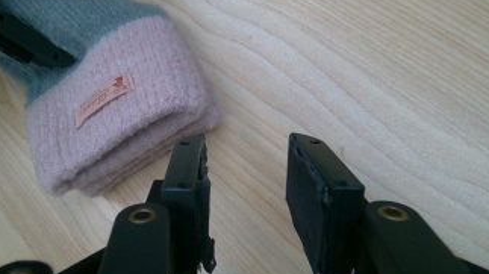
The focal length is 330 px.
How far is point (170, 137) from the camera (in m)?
0.16
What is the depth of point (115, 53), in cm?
15.7
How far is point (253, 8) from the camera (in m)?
0.18
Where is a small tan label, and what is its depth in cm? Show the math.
Location: (120, 85)
Opposite edges: (75, 117), (131, 77)
Size in the image = √((131 - 75)² + (117 - 77)²) = 69 px
True size ≈ 3.2 cm
Distance from the camera = focal length × true size / size in the image = 330 × 3.2 / 69 = 15.3 cm
